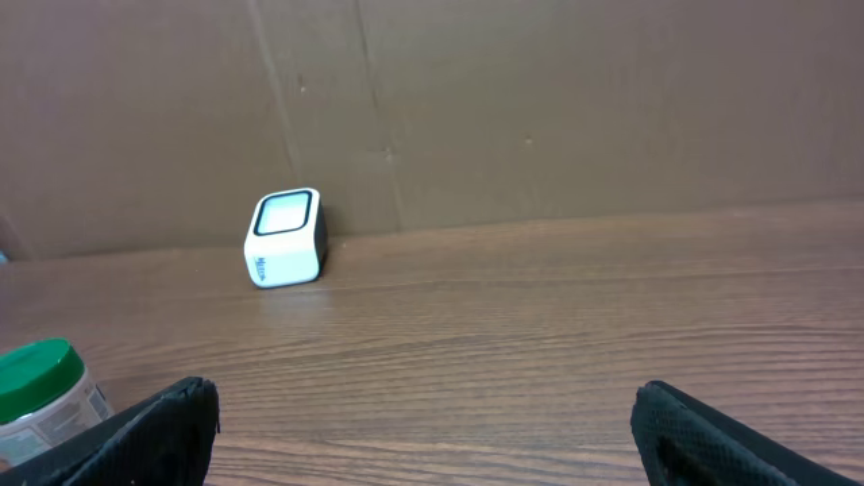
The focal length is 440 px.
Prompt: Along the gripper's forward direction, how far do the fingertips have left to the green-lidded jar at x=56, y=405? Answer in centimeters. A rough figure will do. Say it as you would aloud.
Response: seventeen centimetres

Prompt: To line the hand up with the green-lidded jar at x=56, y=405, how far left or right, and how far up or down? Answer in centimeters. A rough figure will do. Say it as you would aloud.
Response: left: twenty-seven centimetres, then down: seventeen centimetres

